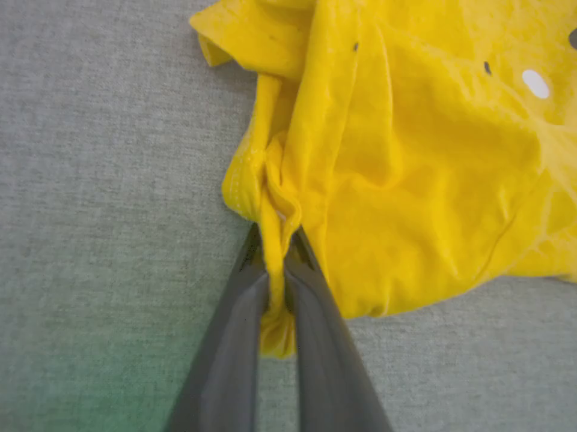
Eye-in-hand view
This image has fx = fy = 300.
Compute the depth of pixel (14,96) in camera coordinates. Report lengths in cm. 10.3 cm
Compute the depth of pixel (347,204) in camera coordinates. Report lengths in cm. 12.0 cm
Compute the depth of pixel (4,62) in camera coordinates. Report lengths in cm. 10.5 cm
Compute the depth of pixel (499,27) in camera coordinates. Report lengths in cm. 17.1 cm
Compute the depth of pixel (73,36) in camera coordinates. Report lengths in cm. 11.3 cm
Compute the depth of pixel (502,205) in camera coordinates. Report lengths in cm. 12.5 cm
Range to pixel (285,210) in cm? 10.3 cm
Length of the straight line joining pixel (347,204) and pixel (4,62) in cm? 15.1 cm
